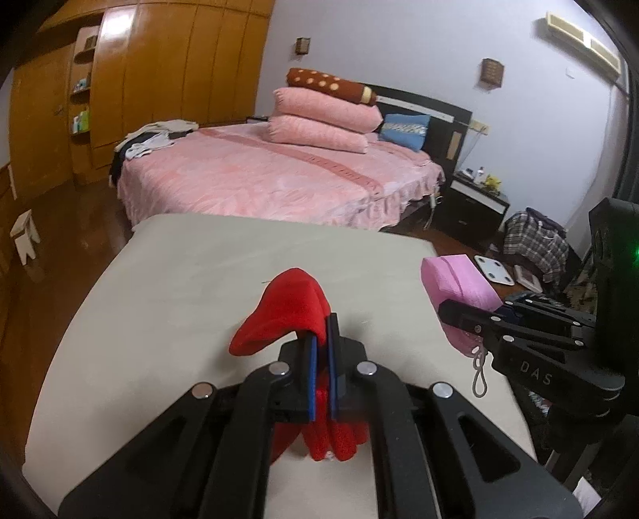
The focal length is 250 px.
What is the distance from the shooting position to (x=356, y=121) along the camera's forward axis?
3.995 ft

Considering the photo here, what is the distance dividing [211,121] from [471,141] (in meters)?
3.000

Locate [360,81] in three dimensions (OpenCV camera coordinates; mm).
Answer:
(395, -1858, 2003)

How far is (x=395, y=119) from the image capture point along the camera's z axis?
1.803 metres

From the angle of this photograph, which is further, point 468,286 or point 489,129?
point 489,129

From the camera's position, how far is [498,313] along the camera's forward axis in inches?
5.58

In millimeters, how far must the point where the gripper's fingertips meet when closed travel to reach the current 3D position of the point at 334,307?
176

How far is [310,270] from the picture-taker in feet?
1.165

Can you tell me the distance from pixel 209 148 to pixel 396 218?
3.230ft

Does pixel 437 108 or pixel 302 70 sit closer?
pixel 302 70

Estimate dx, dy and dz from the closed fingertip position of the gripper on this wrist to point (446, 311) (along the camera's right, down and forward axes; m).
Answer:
(0.089, 0.000, 0.026)

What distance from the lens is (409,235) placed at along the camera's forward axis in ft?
5.293

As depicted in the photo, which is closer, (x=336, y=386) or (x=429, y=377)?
(x=336, y=386)

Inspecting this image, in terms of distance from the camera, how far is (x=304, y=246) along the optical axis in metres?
0.402

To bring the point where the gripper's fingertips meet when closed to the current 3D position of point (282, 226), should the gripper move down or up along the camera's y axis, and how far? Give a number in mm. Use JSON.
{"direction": "up", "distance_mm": 100}

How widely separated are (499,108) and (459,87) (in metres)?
0.398

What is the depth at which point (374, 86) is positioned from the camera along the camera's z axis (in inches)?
74.92

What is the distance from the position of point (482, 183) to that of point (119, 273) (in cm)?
218.3

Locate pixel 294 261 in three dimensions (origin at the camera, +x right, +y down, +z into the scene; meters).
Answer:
(-0.040, -0.001, 0.365)

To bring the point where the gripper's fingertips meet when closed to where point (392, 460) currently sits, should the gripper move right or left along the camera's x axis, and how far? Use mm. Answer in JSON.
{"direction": "right", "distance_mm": 17}

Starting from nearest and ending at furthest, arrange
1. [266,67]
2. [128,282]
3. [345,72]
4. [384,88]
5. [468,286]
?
[468,286], [128,282], [384,88], [345,72], [266,67]

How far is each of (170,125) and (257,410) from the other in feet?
6.145

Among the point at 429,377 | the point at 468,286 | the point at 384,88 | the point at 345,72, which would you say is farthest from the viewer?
the point at 345,72

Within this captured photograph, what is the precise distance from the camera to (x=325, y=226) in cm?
46.7

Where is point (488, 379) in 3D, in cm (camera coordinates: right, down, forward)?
(21.3, 14.9, 23.3)

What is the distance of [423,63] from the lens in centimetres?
154.5

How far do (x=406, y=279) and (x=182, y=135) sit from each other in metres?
1.651
